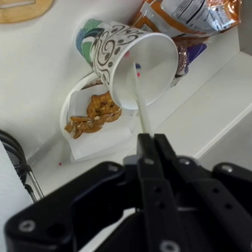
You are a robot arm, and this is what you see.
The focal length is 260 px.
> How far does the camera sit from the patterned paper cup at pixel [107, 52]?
26.2 cm.
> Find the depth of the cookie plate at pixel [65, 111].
36.7 cm.
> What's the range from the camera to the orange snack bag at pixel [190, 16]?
33.2 cm.
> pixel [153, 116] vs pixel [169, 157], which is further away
Pixel [153, 116].
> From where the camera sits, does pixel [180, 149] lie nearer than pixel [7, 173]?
No.
